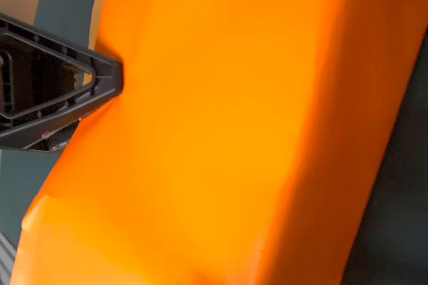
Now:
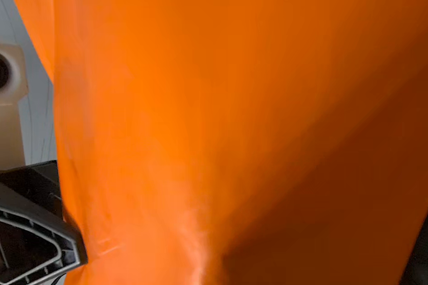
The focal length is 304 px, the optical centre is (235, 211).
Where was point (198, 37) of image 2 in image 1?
out of view
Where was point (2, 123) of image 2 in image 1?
out of view
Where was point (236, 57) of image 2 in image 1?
out of view
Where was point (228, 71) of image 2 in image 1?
out of view
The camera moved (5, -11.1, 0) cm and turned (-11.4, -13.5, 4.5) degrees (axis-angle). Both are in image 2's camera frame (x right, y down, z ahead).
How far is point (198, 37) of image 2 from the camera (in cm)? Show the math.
Match in image 1: out of view, so can't triangulate
Depth by eye ≈ 5.1 cm
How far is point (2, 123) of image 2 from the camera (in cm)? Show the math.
Match in image 1: out of view, so can't triangulate
Depth by eye ≈ 17.8 cm
